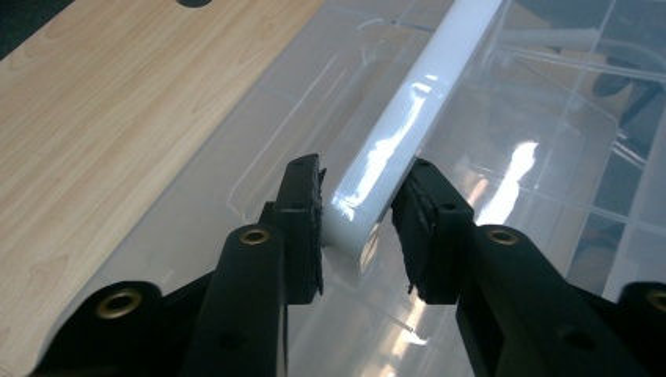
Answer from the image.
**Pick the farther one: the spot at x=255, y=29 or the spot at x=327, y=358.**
spot at x=255, y=29

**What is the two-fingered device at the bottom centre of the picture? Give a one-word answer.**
Gripper

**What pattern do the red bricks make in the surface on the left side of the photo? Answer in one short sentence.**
The surface on the left isn't red brick; it has a pale wood grain.

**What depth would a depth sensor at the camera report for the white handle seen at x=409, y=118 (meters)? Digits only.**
0.101

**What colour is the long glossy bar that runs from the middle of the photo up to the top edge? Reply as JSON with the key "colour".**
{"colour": "white"}

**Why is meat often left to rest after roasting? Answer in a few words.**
So it keeps its juices

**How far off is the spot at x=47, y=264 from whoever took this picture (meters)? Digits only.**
0.293

